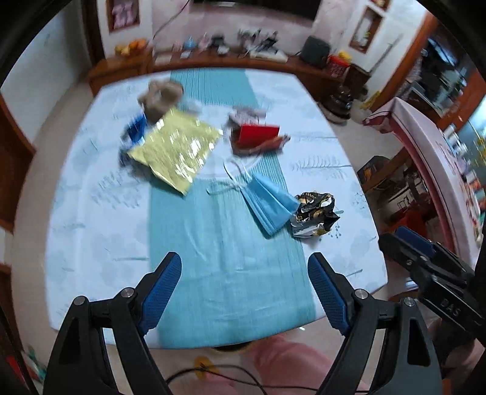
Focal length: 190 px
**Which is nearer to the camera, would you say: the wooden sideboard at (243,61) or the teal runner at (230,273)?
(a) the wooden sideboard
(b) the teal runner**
(b) the teal runner

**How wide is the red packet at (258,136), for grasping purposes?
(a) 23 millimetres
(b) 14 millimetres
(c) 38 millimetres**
(c) 38 millimetres

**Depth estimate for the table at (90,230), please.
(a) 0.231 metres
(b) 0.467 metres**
(a) 0.231 metres

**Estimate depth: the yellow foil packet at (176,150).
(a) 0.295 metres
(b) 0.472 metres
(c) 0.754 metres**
(a) 0.295 metres

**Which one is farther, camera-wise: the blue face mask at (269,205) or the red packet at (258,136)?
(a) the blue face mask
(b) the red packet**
(b) the red packet

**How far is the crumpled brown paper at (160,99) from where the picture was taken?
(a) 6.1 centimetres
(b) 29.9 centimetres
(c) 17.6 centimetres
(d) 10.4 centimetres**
(b) 29.9 centimetres

